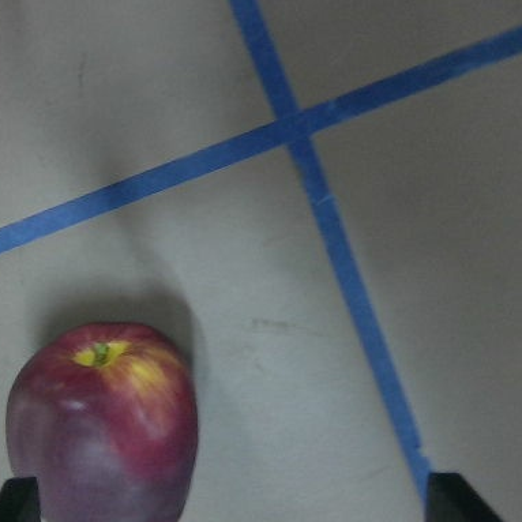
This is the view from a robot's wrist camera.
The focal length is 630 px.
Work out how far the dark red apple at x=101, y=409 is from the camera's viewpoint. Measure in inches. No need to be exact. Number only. 9
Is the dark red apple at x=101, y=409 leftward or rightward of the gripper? left
